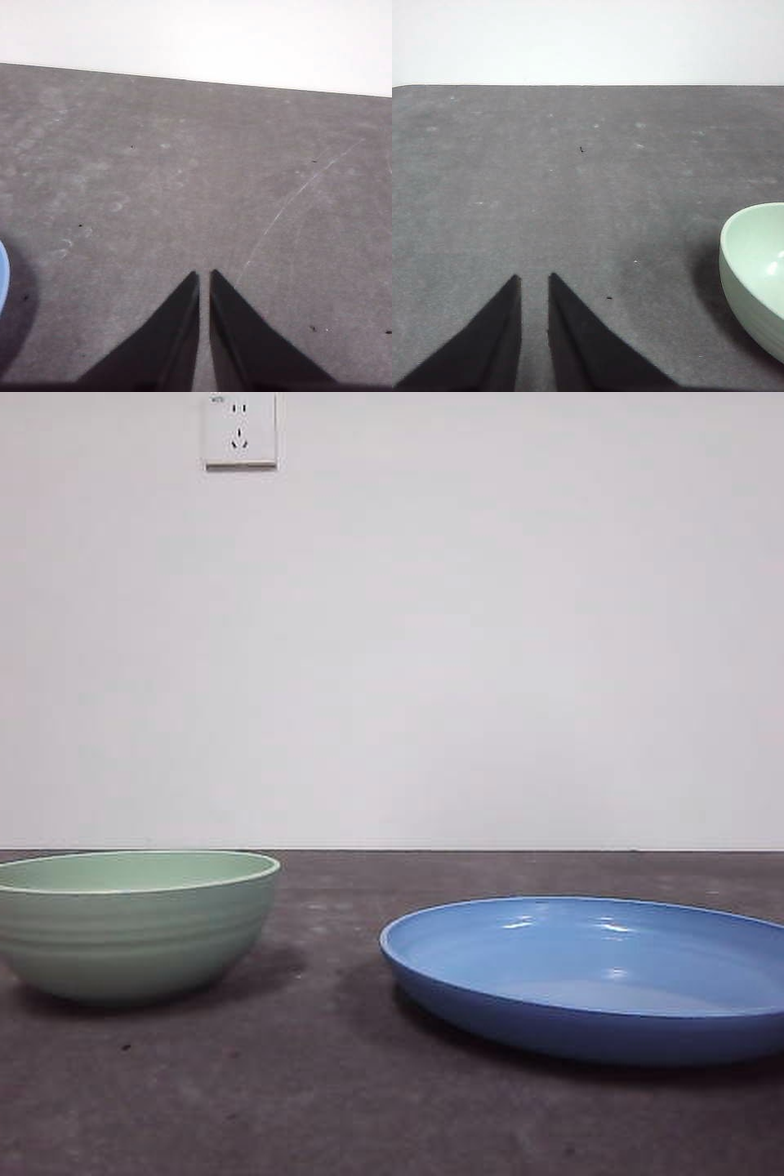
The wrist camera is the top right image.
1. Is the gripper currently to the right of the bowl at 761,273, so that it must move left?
No.
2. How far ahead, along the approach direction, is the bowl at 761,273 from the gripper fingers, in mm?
125
